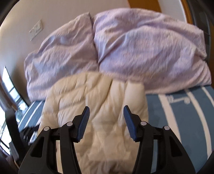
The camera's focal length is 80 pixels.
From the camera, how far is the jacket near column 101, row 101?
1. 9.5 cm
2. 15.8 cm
2

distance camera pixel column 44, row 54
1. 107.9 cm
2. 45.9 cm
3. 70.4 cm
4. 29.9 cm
4

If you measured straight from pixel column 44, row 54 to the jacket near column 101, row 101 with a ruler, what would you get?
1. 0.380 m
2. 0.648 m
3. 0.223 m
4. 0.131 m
1

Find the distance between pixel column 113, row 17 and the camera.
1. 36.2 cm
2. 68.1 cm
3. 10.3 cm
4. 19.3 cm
4

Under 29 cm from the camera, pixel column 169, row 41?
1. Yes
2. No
1

